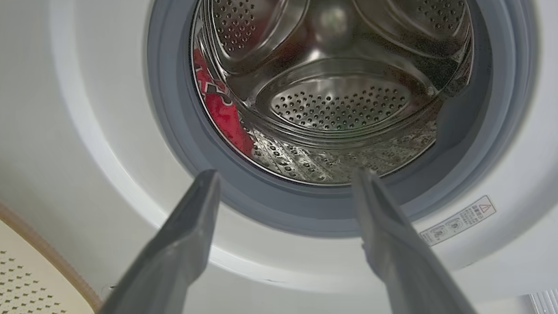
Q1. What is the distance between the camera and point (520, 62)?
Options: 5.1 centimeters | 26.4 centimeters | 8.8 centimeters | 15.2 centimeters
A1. 26.4 centimeters

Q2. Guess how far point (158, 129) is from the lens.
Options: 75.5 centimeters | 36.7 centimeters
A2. 36.7 centimeters

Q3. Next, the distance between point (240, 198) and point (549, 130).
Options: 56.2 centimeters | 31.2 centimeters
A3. 31.2 centimeters

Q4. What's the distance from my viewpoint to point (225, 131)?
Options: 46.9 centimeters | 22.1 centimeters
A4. 46.9 centimeters

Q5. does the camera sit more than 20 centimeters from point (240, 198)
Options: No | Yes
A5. Yes

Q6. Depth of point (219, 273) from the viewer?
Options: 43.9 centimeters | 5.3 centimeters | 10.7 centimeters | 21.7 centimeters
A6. 43.9 centimeters

